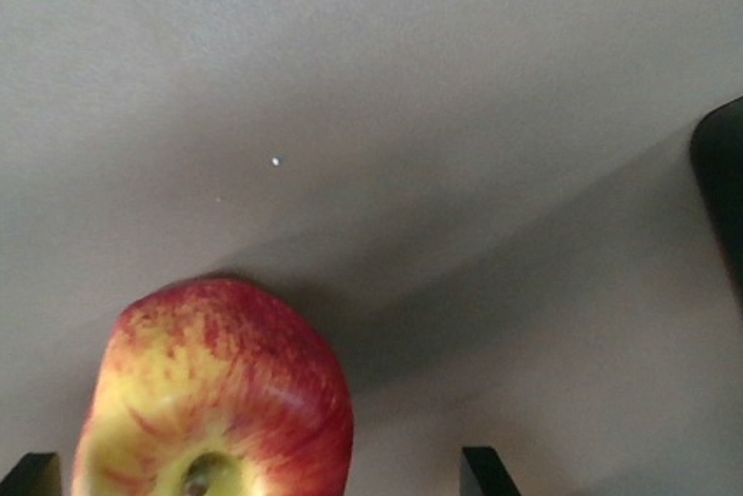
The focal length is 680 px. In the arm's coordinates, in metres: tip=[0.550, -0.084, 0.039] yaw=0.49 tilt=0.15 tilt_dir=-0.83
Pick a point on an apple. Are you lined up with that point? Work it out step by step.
Apple: pixel (213, 437)
Spot straight below the gripper: (265, 464)
Error right in the picture: about -0.010 m
Error up in the picture: about 0.015 m
Picture right, in the arm's axes = (cos(yaw), sin(yaw)) = (cos(0.49), sin(0.49)) = (0.882, 0.471)
Picture up, in the arm's axes = (-sin(yaw), cos(yaw)) = (-0.471, 0.882)
Move = error right * picture right + error up * picture up = -0.010 * (0.882, 0.471) + 0.015 * (-0.471, 0.882) = (-0.016, 0.009) m
New position = tip + move = (0.550, -0.084) + (-0.016, 0.009) = (0.534, -0.075) m
Length of the move = sqrt((-0.016)^2 + 0.009^2) = 0.018 m
Lined up (within 0.02 m)? 0.018 < 0.02, so yes
